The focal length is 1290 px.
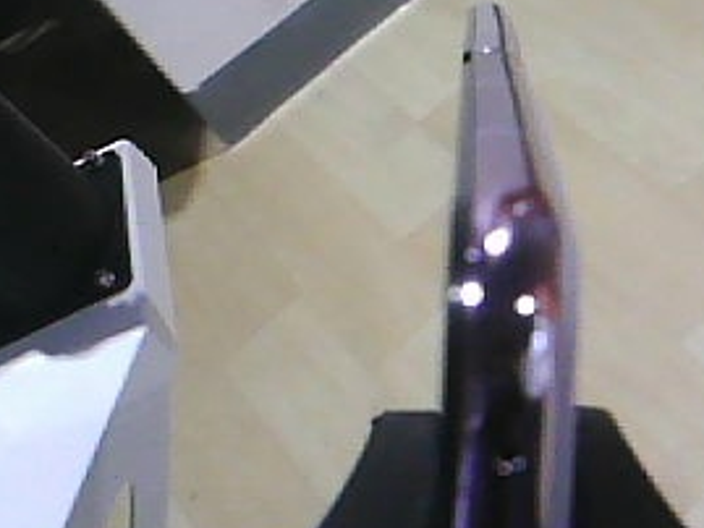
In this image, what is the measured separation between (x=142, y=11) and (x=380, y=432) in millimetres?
1522

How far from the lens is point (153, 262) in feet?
1.847

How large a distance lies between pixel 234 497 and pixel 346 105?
1.770 ft

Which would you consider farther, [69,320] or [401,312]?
[401,312]

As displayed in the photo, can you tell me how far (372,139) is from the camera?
64.43 inches

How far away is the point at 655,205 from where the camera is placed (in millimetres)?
1393

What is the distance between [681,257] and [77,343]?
93.5cm

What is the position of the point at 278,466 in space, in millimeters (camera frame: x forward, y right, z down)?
(1427, -76, 219)

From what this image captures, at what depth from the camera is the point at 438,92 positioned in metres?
1.631

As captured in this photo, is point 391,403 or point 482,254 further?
point 391,403

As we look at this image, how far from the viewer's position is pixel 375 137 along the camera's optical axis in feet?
5.361

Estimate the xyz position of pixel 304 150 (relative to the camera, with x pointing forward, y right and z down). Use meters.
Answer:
(1.677, -0.060, -0.147)

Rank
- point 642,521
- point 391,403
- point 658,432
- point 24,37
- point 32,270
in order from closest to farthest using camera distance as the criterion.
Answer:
point 642,521
point 32,270
point 658,432
point 391,403
point 24,37

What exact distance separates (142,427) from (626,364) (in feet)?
2.804

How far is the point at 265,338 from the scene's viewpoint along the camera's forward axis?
60.31 inches

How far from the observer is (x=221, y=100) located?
1703 mm

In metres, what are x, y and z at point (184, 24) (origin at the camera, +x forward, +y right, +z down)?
(1.613, -0.205, -0.296)

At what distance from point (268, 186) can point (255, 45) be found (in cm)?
18.6

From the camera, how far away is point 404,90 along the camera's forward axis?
166.0 cm

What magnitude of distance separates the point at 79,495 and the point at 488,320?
0.421 m

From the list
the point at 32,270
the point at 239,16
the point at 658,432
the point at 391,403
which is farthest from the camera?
the point at 239,16

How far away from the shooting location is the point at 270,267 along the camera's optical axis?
1591 mm

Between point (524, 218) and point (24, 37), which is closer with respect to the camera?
point (524, 218)
